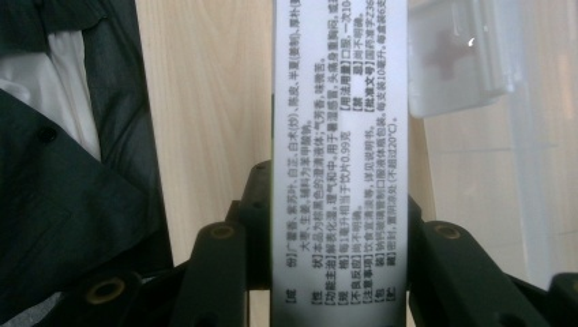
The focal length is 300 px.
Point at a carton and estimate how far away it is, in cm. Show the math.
Location: (338, 157)
Edges: (273, 163), (408, 163)
Span in pixels = 408 − 273 = 135 px
Physical span ≈ 3.1 cm
Distance = focal length × physical span / span in pixels = 300 × 3.1 / 135 = 6.9 cm
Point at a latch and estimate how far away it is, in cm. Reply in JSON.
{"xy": [455, 97], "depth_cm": 17.3}
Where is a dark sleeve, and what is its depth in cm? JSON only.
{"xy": [67, 169], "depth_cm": 27.9}
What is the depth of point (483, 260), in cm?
6.3
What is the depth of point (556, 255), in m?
0.266
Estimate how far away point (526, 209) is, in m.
0.261
